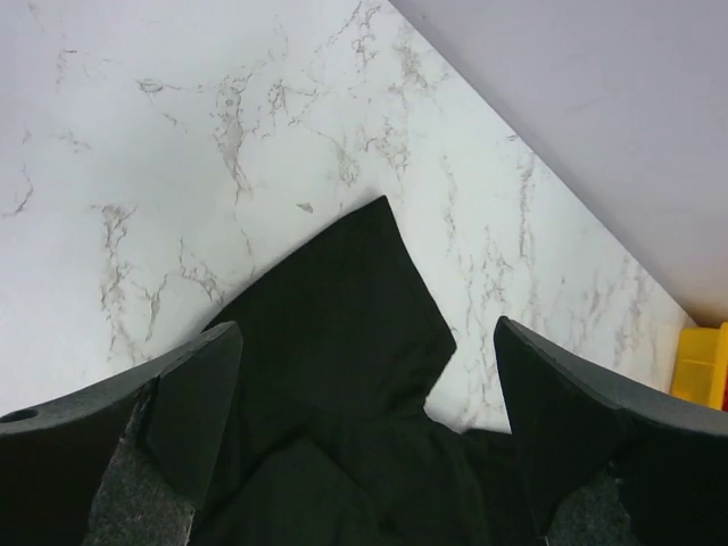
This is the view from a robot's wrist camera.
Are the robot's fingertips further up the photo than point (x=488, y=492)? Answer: yes
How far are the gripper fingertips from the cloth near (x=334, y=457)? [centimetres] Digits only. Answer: 19.4
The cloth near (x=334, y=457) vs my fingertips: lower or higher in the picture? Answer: lower
